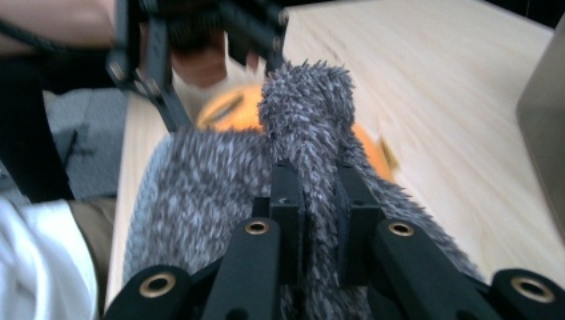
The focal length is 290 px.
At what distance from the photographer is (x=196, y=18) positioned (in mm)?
193

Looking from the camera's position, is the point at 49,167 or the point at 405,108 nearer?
the point at 405,108

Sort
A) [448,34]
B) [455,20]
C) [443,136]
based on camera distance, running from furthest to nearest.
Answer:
[455,20]
[448,34]
[443,136]

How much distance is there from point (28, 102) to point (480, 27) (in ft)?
2.06

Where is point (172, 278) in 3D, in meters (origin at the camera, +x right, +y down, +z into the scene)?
(-0.022, 0.023, 0.057)

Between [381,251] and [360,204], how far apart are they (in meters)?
0.01

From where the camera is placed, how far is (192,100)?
32.1cm

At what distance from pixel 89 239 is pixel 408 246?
0.31 metres

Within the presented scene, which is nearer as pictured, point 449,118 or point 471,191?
point 471,191

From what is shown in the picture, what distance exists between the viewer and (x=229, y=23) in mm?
189

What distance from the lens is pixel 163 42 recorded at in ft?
0.58

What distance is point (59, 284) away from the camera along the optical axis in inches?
9.52

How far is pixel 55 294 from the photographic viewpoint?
0.23 metres

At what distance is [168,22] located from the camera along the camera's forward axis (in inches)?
7.24

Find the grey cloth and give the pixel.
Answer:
[220,200]

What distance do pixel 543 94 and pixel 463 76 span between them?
0.10m

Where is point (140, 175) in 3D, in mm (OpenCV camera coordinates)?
(-121, 13, 245)

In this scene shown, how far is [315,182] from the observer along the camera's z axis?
87 millimetres
